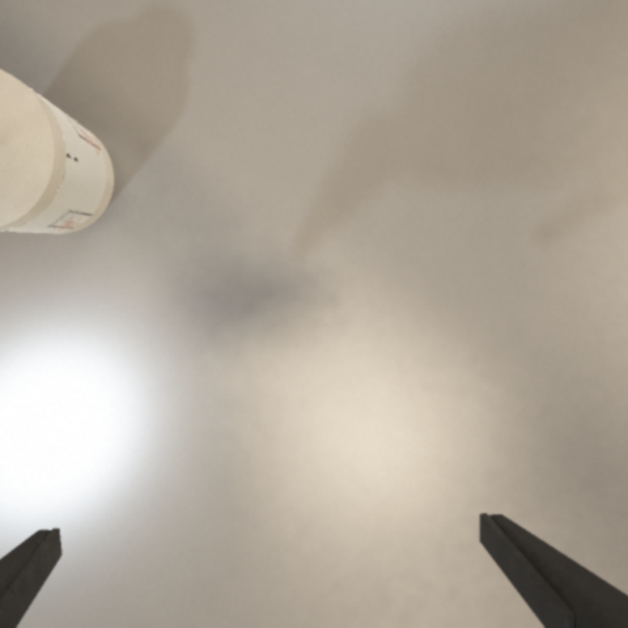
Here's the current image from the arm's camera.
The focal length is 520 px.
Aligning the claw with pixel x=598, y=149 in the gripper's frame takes 18 cm to the right and 12 cm up.
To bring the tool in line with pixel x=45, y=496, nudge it left.
